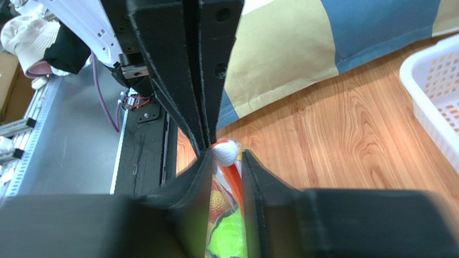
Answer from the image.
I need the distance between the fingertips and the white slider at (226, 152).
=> 0.2 cm.
